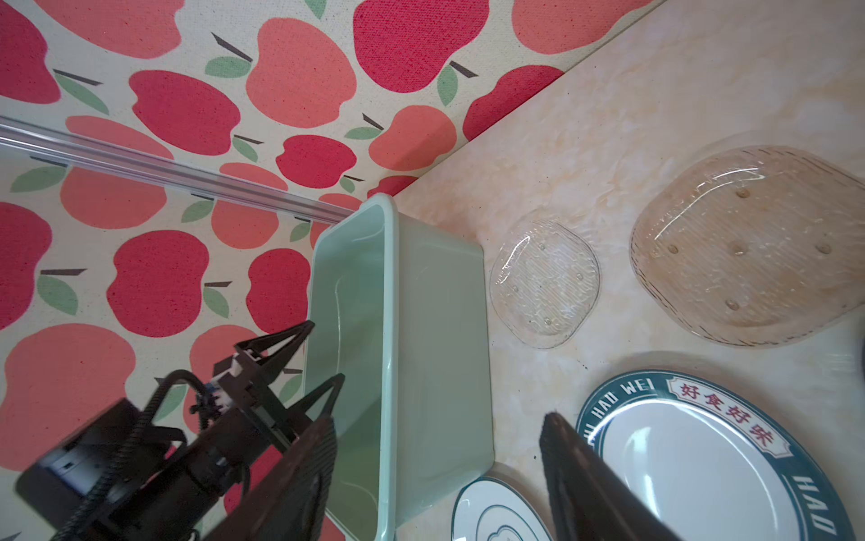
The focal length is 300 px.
How far away from the fingertips is the mint-green bin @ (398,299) (millimetres)? -> The mint-green bin is 241 millimetres away.
